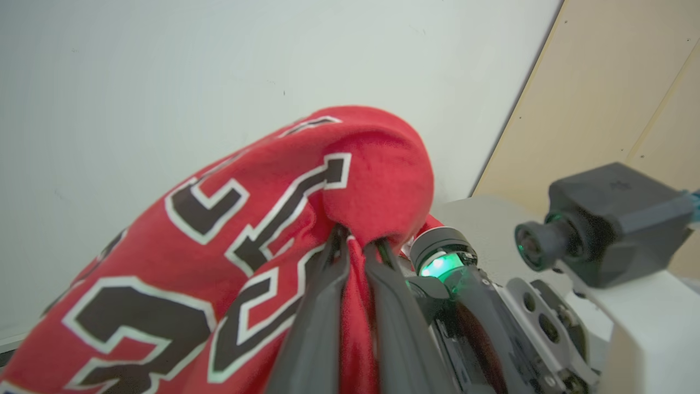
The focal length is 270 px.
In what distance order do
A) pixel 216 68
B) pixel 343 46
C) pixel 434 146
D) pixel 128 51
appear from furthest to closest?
pixel 434 146
pixel 343 46
pixel 216 68
pixel 128 51

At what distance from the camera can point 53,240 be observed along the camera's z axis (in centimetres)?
46.6

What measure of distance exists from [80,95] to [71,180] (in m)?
0.150

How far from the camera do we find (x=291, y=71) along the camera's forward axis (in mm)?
623

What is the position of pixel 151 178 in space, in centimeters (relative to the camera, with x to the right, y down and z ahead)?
(-40.3, -6.1, 53.2)

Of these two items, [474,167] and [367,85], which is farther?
[474,167]

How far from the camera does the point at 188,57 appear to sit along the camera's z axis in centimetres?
48.3

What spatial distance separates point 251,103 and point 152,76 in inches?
7.39

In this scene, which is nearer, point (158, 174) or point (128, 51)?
point (128, 51)

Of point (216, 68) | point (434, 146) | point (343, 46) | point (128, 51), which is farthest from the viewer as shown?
point (434, 146)

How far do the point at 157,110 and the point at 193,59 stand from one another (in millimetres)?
117

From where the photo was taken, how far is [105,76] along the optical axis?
41.9cm

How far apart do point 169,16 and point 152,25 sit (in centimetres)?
3.3

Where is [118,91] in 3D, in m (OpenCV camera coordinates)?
(-0.396, -0.200, 0.438)

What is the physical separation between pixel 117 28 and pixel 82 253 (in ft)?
1.387

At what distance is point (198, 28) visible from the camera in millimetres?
471

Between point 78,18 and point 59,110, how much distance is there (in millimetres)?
144

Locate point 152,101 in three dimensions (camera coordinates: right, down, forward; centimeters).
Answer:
(-36.3, -19.7, 47.7)

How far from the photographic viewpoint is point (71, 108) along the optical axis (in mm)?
407

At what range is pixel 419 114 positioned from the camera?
40.01 inches

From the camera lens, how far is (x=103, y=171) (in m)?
0.475

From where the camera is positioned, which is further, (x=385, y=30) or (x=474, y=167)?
(x=474, y=167)

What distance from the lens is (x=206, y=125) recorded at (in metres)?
0.556
